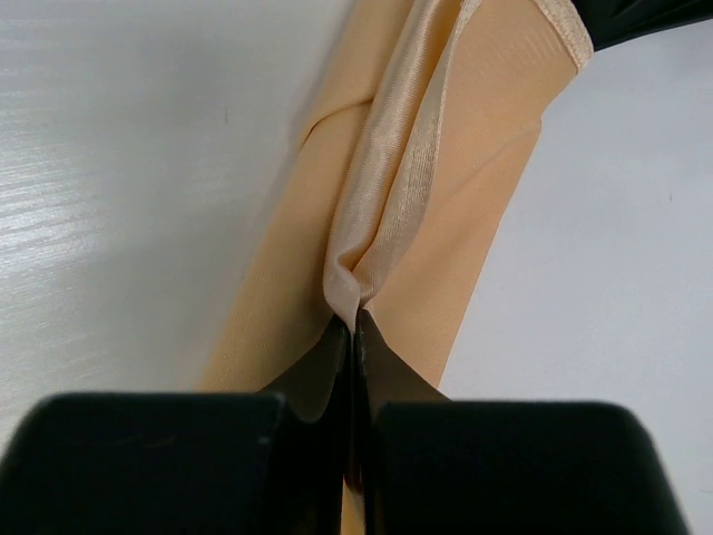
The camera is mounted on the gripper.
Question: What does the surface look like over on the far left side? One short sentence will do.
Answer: It is whitish and glossy, with faint streaky lines like wood grain.

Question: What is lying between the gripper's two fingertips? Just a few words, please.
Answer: a fold of the fabric

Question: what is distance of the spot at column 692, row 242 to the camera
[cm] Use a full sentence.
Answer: The distance from the camera to the spot at column 692, row 242 comes out to 25.6 cm.

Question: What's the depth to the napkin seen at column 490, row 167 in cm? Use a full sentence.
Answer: The napkin seen at column 490, row 167 is at a depth of 17.1 cm.

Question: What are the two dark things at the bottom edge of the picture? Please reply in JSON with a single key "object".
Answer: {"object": "gripper fingers"}

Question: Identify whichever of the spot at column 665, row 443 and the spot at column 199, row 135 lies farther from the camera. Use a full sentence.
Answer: Depth comparison of the spot at column 665, row 443 and the spot at column 199, row 135: the farther is the spot at column 665, row 443.

